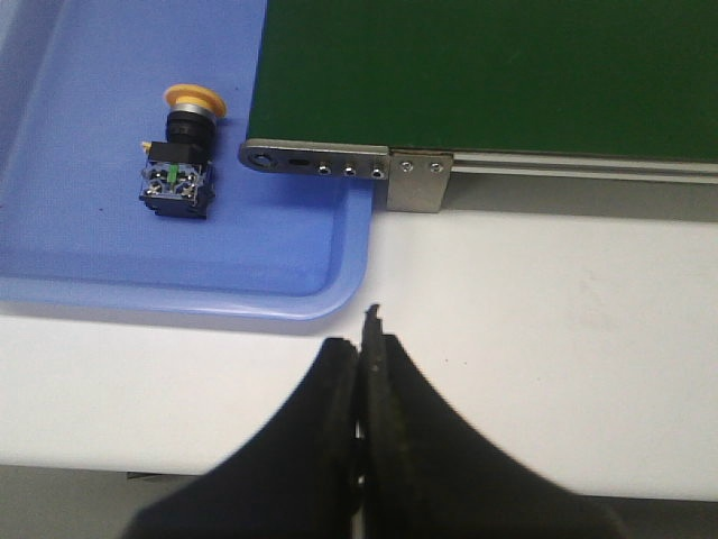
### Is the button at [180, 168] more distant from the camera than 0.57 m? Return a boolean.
False

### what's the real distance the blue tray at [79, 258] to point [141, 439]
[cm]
Approximately 11.7 cm.

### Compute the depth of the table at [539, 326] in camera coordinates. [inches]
Approximately 12.7 in.

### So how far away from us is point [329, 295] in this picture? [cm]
Approximately 30.3 cm.

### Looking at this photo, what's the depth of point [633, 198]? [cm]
Approximately 35.0 cm.

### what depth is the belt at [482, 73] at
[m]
Approximately 0.302 m.

